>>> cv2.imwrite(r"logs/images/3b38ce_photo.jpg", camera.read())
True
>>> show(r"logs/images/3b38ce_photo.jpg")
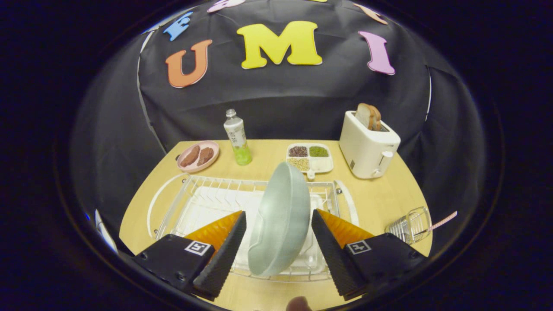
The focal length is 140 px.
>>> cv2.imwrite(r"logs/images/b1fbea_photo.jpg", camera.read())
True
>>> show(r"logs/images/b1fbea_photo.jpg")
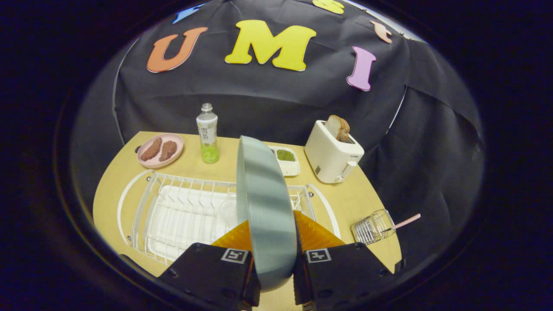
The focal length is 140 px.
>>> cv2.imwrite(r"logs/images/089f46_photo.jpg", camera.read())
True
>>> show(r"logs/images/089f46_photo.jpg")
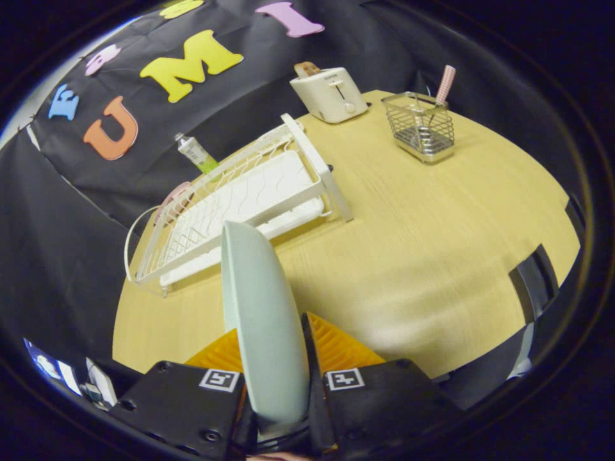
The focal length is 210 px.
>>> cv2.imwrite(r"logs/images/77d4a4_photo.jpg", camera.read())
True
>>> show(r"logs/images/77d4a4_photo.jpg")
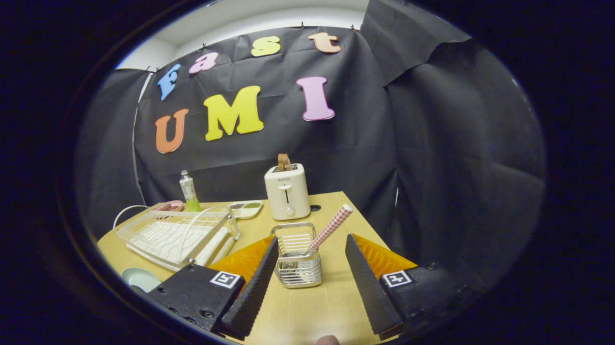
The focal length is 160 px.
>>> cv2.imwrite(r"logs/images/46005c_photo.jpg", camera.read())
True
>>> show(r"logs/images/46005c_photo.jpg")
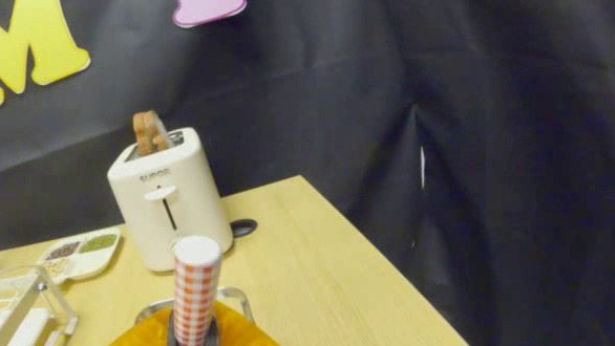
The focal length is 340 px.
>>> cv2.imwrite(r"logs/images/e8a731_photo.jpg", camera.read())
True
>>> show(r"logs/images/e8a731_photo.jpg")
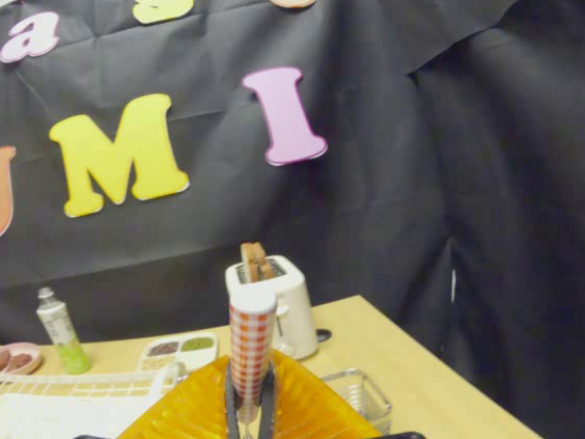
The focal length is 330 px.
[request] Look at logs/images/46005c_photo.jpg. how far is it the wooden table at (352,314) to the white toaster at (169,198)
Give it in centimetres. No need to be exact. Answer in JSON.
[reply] {"result_cm": 24}
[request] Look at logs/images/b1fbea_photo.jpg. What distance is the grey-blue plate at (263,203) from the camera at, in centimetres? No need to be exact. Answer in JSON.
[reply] {"result_cm": 9}
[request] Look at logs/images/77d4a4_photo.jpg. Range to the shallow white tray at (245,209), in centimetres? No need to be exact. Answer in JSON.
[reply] {"result_cm": 57}
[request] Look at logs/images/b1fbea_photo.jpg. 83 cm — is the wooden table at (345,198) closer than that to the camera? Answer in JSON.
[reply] {"result": true}
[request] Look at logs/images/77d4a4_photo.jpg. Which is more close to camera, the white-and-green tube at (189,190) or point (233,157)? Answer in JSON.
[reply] {"result": "white-and-green tube at (189,190)"}
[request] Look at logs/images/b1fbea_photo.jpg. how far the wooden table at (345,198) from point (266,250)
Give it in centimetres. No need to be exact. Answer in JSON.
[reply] {"result_cm": 46}
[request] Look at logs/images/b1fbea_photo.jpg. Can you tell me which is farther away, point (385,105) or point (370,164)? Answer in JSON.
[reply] {"result": "point (370,164)"}
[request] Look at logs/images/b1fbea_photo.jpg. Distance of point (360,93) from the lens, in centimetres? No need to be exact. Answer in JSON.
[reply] {"result_cm": 59}
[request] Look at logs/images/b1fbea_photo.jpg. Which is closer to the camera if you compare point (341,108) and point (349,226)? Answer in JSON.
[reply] {"result": "point (349,226)"}
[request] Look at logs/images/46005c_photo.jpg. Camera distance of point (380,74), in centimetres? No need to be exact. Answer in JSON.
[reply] {"result_cm": 79}
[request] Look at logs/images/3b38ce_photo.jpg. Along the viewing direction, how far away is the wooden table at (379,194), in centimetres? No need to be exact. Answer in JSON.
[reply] {"result_cm": 35}
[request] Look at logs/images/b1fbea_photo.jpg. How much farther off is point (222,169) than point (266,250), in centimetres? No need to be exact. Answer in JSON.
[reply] {"result_cm": 38}
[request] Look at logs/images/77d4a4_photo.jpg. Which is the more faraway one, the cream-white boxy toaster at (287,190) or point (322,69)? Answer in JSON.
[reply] {"result": "point (322,69)"}
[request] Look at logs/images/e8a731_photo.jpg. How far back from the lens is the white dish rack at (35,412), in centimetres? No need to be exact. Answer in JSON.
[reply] {"result_cm": 33}
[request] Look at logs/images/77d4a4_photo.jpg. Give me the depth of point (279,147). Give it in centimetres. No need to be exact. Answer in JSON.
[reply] {"result_cm": 78}
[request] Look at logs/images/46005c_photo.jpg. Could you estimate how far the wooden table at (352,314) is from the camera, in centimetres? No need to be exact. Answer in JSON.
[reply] {"result_cm": 29}
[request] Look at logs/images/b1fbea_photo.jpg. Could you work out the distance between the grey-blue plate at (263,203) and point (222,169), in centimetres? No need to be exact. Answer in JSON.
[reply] {"result_cm": 40}
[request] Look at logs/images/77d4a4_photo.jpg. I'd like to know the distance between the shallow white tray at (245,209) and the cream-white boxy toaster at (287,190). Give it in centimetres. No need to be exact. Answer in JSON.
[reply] {"result_cm": 24}
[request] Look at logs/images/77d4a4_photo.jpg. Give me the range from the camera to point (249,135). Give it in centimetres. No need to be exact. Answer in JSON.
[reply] {"result_cm": 76}
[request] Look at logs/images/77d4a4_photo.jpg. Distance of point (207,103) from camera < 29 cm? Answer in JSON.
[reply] {"result": false}
